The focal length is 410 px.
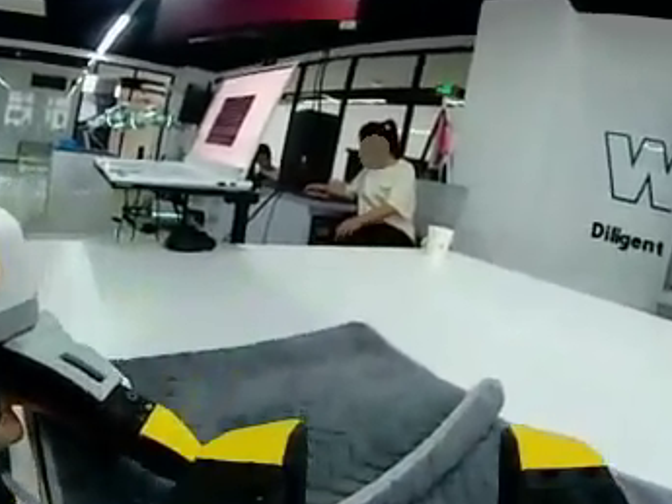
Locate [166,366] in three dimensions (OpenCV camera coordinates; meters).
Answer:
(-0.140, 0.093, 0.307)

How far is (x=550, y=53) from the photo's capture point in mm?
2345

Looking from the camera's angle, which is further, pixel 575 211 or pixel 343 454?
pixel 575 211

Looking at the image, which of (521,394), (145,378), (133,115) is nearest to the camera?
(145,378)

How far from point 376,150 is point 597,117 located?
152.7cm

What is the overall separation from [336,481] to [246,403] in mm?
95

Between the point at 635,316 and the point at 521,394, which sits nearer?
the point at 521,394

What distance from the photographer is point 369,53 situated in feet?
14.401

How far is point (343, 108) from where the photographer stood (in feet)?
15.489

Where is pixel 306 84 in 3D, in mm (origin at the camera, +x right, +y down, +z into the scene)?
(-438, -2242, 5224)

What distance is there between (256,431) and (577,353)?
0.549m

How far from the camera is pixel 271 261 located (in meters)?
0.740

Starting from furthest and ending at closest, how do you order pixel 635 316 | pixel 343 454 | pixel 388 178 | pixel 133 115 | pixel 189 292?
pixel 133 115 → pixel 388 178 → pixel 635 316 → pixel 189 292 → pixel 343 454

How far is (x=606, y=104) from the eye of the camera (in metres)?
2.190

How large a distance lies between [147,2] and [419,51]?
3.190 metres

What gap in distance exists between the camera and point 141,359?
0.310m

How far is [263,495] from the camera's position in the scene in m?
0.070

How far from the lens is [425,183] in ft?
8.599

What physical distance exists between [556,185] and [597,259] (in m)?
0.581

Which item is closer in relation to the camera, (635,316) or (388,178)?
(635,316)

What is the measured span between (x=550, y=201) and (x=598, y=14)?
1.477 m

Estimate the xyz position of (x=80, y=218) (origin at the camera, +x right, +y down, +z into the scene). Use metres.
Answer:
(-2.424, -0.289, 3.339)

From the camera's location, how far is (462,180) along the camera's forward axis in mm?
2889
